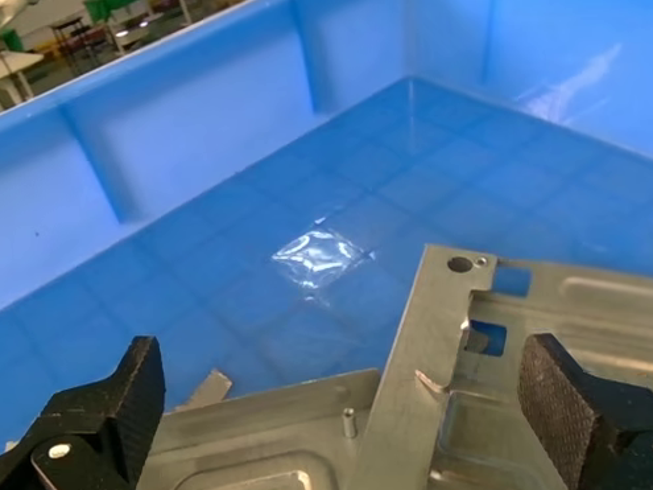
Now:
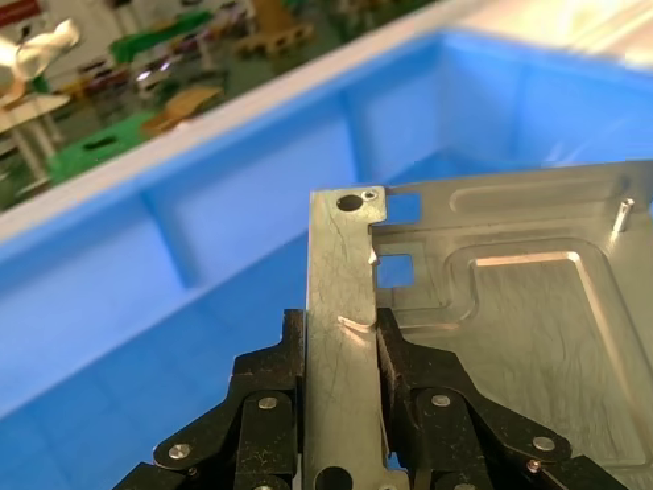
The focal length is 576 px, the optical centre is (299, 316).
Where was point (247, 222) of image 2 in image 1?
[190, 153]
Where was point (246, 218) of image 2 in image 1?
[188, 149]
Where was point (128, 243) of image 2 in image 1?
[50, 170]
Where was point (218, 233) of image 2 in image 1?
[157, 164]
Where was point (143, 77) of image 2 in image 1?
[121, 35]
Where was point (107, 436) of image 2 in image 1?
[24, 384]
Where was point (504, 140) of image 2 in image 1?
[476, 69]
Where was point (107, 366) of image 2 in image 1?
[31, 309]
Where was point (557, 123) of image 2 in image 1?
[532, 46]
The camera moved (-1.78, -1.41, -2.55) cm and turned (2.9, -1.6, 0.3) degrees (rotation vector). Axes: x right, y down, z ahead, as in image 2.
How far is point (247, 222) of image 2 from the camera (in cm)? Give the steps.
Same point in image 1: (190, 153)
Lens distortion: small
Corrected for the turn = (190, 153) rotated by (-2.9, 1.6, -0.3) degrees = (207, 185)
Disparity in x = 207 − 247 = -40 px
Pixels from centre = 207 − 299 = -92 px
Depth = (focal length × move right − pixels from centre × move ahead) / disparity = (576 × (-1.78) − (-92) × (-2.55)) / (-40) = (-1025.28 − 234.6) / (-40) = -1259.88 / (-40) = 31.5 cm
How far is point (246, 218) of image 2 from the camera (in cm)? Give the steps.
Same point in image 1: (188, 149)
Lens distortion: small
Corrected for the turn = (188, 149) rotated by (-2.9, 1.6, -0.3) degrees = (205, 181)
Disparity in x = 205 − 246 = -41 px
Pixels from centre = 205 − 299 = -94 px
Depth = (focal length × move right − pixels from centre × move ahead) / disparity = (576 × (-1.78) − (-94) × (-2.55)) / (-41) = (-1025.28 − 239.7) / (-41) = -1264.98 / (-41) = 30.9 cm
